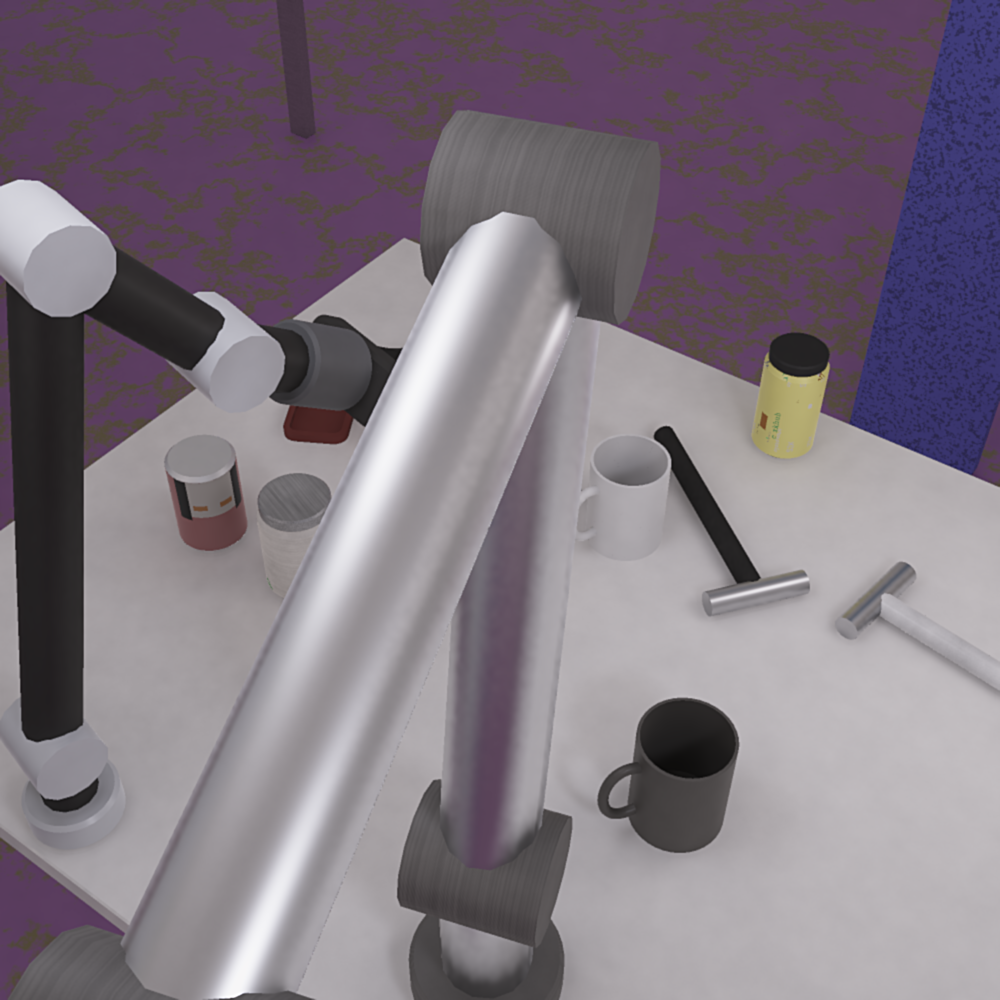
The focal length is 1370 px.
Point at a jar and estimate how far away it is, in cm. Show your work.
Location: (790, 395)
Endpoints: (778, 457), (803, 333)
Span in pixels = √((803 - 778)² + (457 - 333)²) = 126 px
Physical span ≈ 14.7 cm
Distance from the camera = focal length × physical span / span in pixels = 1370 × 14.7 / 126 = 159.8 cm
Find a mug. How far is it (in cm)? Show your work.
Location: (684, 753)
Endpoints: (642, 838), (719, 709)
Span in pixels = √((719 - 642)² + (838 - 709)²) = 150 px
Physical span ≈ 13.7 cm
Distance from the camera = focal length × physical span / span in pixels = 1370 × 13.7 / 150 = 125.1 cm
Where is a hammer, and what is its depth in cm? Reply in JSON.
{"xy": [914, 624], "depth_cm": 138.6}
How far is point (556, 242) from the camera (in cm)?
68.7
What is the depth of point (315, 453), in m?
1.598
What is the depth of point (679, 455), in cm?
156.1
